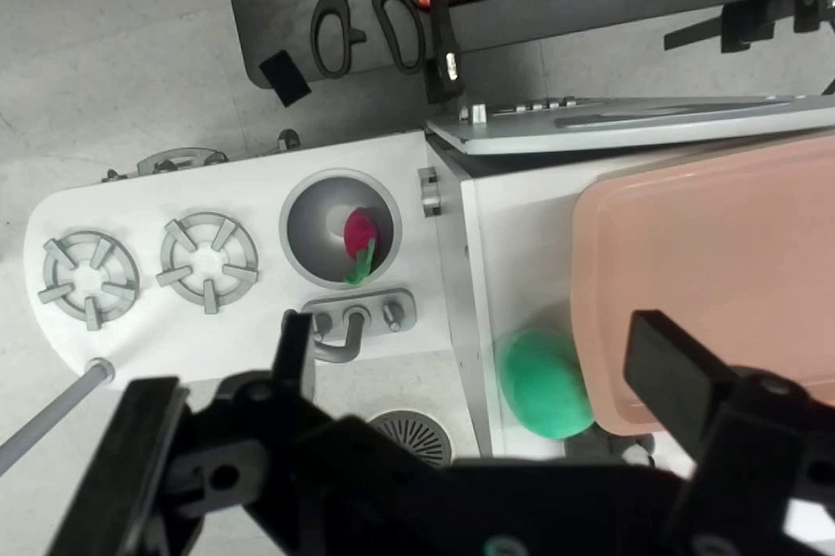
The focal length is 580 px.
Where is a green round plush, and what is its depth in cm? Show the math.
Location: (536, 365)
Edges: (528, 330), (556, 439)
Size in the image = sqrt((556 - 528)**2 + (439 - 330)**2) = 113 px
Physical size ~ 6.9 cm
Distance = focal length * physical size / size in the image = 580 * 6.9 / 113 = 35.4 cm
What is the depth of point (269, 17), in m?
0.467
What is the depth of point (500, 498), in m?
0.082
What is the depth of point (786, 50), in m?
1.089
